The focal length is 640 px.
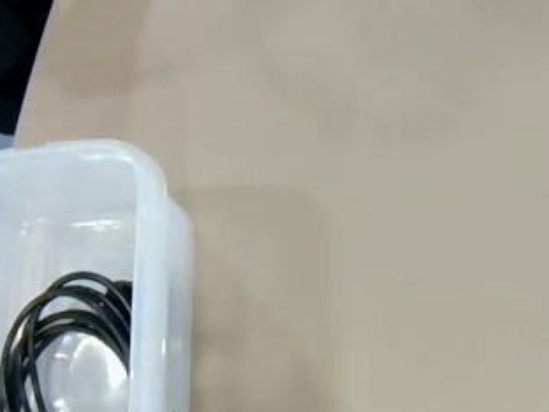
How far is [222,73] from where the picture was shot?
545 millimetres

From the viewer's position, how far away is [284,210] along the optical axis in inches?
19.47

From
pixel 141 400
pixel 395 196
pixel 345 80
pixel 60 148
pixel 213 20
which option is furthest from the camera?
pixel 213 20

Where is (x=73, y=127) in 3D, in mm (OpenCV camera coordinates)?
(-191, -74, 580)

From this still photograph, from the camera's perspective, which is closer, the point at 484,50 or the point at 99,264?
the point at 484,50

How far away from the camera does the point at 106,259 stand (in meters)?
0.519

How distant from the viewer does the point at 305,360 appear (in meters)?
0.459

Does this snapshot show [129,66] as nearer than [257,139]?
No

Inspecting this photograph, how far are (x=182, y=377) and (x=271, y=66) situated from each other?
0.263 m

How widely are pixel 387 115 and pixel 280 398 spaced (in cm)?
23.2

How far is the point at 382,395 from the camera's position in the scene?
0.435m

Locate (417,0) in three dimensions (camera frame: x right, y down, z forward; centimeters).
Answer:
(11.7, -17.5, 51.1)

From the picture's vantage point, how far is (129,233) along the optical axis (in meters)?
0.517

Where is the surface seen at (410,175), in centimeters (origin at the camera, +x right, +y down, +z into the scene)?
(10.2, -2.4, 47.2)

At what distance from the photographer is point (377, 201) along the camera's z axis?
0.474 metres

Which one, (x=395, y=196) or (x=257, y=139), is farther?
(x=257, y=139)

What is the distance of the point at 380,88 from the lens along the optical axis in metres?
0.498

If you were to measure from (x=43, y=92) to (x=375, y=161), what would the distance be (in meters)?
0.341

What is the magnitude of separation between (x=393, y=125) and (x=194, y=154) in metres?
0.166

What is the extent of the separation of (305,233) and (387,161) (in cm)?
8.4

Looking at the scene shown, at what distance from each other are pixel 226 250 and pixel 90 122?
19.0 cm

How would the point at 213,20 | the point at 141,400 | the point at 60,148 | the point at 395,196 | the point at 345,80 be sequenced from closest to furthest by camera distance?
the point at 141,400, the point at 60,148, the point at 395,196, the point at 345,80, the point at 213,20

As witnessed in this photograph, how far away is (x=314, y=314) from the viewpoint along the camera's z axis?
465mm
